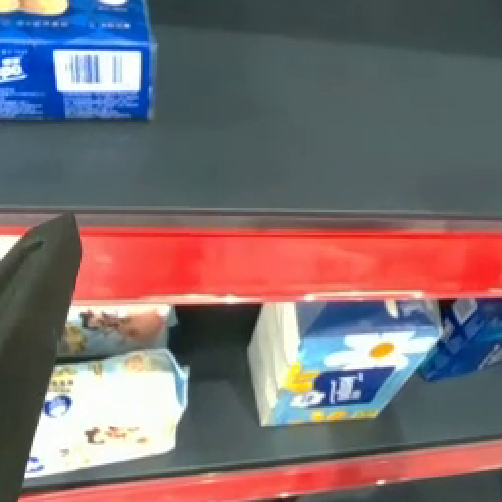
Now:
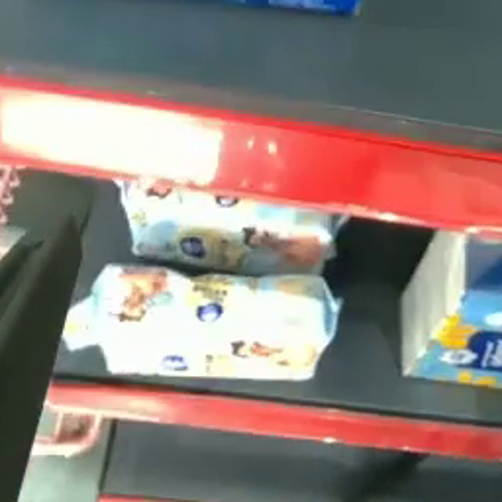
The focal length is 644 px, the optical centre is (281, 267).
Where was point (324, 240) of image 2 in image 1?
[163, 311]
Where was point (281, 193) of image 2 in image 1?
[112, 295]
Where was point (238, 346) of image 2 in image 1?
[92, 433]
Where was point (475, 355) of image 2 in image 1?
[322, 395]
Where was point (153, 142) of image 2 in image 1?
out of view
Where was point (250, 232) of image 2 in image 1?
[87, 316]
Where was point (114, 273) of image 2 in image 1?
out of view
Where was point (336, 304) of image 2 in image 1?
[184, 373]
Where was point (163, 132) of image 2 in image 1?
out of view
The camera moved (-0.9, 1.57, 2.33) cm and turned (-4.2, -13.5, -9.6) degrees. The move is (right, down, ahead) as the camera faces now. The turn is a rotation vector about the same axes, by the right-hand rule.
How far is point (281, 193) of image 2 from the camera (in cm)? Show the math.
In image 1: (112, 295)
Lens distortion: small
Without the rotation = (112, 295) rotated by (4.2, 13.5, 9.6) degrees = (268, 232)
Shift in y = 232 - 193 = 39 px
Pixels from centre = 232 - 267 = -35 px
Depth = (focal length * move down - pixels from centre * move ahead) / shift = (644 * 1.57 - (-35) * 2.33) / 39 = (1011.08 - (-81.55)) / 39 = 1092.63 / 39 = 28.0 cm
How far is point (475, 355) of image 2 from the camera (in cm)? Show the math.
In image 1: (322, 395)
Lens distortion: small
Without the rotation = (322, 395) rotated by (4.2, 13.5, 9.6) degrees = (458, 369)
Shift in x = 458 - 475 = -17 px
Pixels from centre = 458 - 281 = 177 px
Depth = (focal length * move right - pixels from centre * move ahead) / shift = (644 * (-0.9) - 177 * 2.33) / (-17) = (-579.6 - 412.41) / (-17) = -992.01 / (-17) = 58.4 cm
